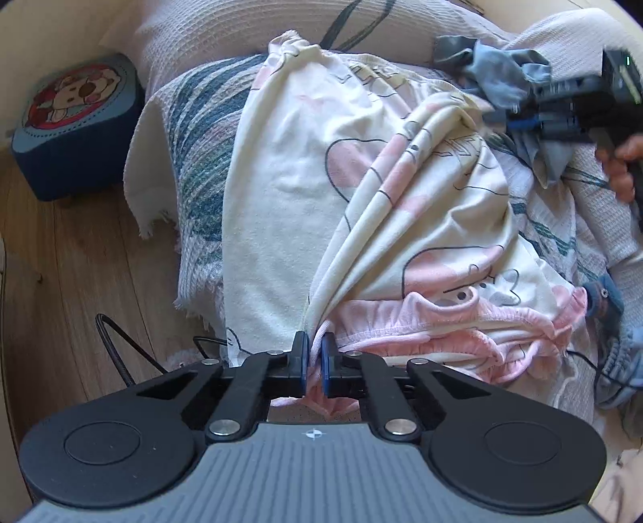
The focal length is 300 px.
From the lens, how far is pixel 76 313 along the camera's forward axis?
0.436m

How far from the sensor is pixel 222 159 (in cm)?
20.0

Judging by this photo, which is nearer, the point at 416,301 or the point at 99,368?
the point at 416,301

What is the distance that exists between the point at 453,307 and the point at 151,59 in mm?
431

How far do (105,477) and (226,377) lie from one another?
0.174 feet

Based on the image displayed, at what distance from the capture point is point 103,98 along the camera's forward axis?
363 mm

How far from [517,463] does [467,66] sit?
542 millimetres

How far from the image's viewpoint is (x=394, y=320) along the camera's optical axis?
0.517 feet

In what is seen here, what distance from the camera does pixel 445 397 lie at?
0.069 m

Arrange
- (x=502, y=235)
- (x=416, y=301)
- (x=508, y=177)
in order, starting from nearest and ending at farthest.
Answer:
(x=416, y=301) → (x=502, y=235) → (x=508, y=177)

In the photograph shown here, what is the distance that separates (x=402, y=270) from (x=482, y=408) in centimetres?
11.1

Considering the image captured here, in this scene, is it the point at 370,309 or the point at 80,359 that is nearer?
the point at 370,309

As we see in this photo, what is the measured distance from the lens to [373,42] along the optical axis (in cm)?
32.4

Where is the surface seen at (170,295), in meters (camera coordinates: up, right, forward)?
(-0.050, -0.259, 0.506)

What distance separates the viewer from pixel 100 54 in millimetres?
389

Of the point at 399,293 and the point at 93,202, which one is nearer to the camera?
the point at 399,293

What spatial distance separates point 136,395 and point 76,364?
532 millimetres

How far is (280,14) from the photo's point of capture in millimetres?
260

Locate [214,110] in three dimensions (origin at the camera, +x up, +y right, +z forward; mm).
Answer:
(127, -80, 210)

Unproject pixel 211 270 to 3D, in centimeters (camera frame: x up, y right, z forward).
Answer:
(-0.2, -7.2, 20.6)

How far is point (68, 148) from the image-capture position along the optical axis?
342 mm

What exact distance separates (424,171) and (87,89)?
58.4 cm

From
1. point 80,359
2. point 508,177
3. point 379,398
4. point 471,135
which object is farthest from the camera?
point 80,359
